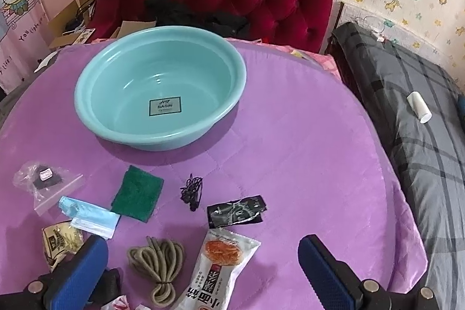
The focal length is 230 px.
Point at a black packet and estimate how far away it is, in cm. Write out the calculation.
Location: (241, 212)
Edge pixels: (207, 217), (266, 207)
Span in the image = √((266 − 207)² + (217 − 207)²) = 60 px
Actual span ≈ 7.9 cm
Depth = focal length × actual span / span in the image = 230 × 7.9 / 60 = 30.3 cm
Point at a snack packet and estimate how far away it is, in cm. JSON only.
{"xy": [200, 309], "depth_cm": 25.0}
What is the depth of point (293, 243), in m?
0.296
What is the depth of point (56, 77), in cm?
45.3
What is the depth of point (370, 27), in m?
0.919
